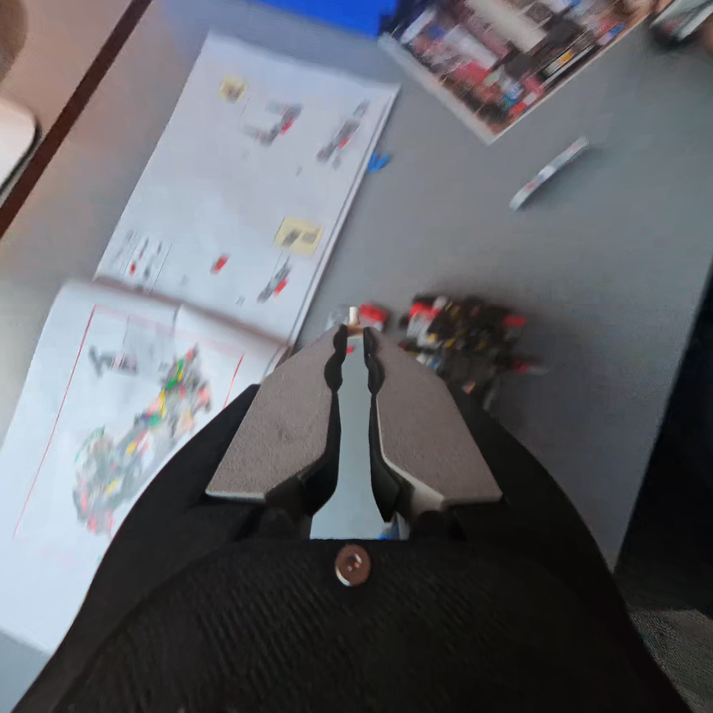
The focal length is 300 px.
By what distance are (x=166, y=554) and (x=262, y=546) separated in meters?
0.02

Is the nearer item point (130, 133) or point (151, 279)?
point (151, 279)

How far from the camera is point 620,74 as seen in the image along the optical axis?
0.27 metres

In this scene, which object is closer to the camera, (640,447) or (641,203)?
(640,447)

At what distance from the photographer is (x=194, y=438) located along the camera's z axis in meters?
0.08

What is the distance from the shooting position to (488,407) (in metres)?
0.23

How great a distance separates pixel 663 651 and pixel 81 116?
1505mm

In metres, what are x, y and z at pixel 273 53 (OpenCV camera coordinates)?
(-0.081, -0.295, 0.292)

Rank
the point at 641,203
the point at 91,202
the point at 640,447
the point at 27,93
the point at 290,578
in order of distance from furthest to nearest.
the point at 27,93, the point at 91,202, the point at 641,203, the point at 640,447, the point at 290,578

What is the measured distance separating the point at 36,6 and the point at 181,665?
0.59m

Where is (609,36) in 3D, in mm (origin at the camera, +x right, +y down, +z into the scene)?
(231, -291, 272)

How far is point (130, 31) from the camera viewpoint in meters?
0.31

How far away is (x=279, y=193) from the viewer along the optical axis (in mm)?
266

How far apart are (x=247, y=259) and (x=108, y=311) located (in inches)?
4.61

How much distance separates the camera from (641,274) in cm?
24.1

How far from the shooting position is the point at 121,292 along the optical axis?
246 millimetres

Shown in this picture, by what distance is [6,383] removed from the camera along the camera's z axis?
25.8 cm
